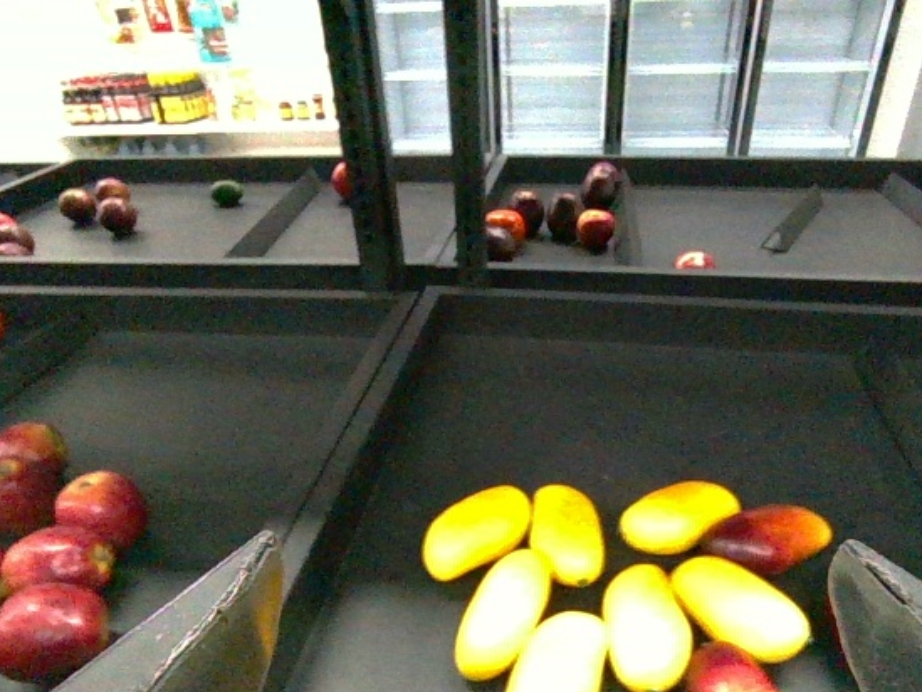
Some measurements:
How far does the TCP still need to travel forward to reach the level of the mangoes? Roughly is fine. Tell me briefly.
The mangoes: 0.24 m.

